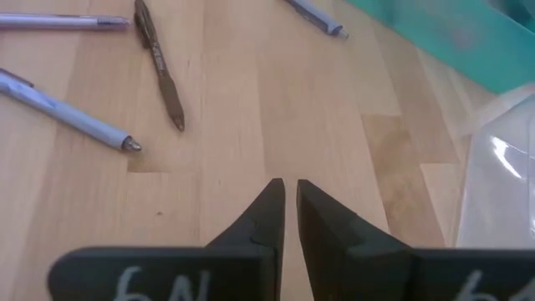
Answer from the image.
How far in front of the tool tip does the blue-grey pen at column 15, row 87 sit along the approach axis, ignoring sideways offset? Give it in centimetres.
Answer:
8 cm
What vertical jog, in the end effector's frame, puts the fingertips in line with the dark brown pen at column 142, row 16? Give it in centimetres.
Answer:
8 cm up
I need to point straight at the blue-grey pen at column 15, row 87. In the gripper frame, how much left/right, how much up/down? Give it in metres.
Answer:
0.18 m to the left and 0.03 m up
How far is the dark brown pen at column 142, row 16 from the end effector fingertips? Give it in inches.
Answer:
9 in
